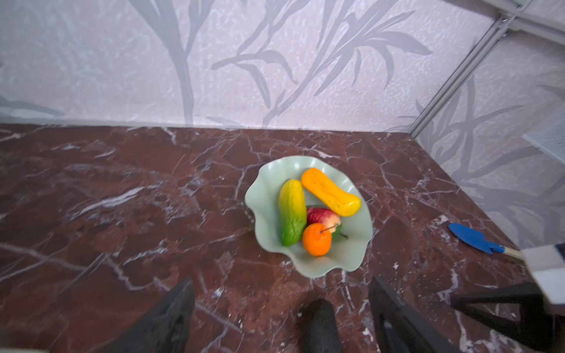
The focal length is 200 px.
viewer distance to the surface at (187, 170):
40.8 cm
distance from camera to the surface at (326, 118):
64.1 cm
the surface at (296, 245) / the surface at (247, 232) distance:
9.0 cm
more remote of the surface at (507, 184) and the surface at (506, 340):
the surface at (507, 184)
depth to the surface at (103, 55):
37.7 cm
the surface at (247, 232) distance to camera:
35.7 cm
